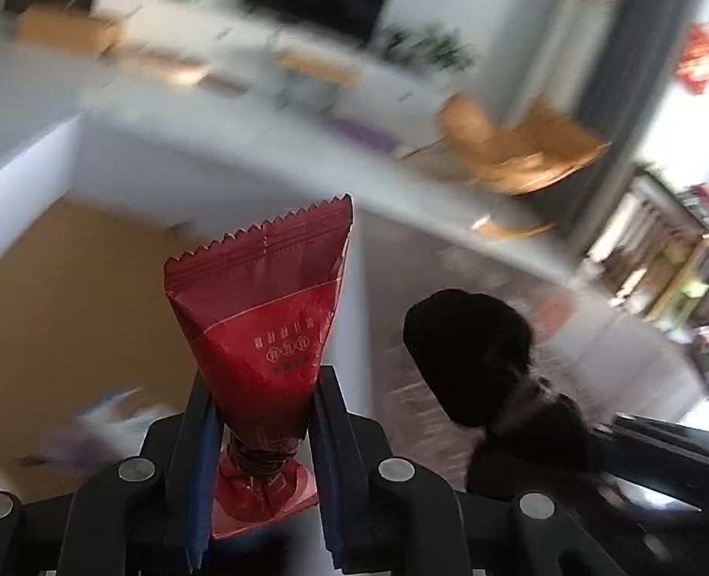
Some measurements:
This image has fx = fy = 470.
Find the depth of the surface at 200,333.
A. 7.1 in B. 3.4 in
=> B.
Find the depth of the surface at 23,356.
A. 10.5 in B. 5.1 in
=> A.
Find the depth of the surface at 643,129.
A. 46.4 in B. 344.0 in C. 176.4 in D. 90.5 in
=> D.
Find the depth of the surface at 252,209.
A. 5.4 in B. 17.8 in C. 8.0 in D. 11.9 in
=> B.
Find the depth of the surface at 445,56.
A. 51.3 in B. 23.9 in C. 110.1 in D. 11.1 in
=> C.
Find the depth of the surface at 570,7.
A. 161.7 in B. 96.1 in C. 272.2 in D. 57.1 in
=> B.
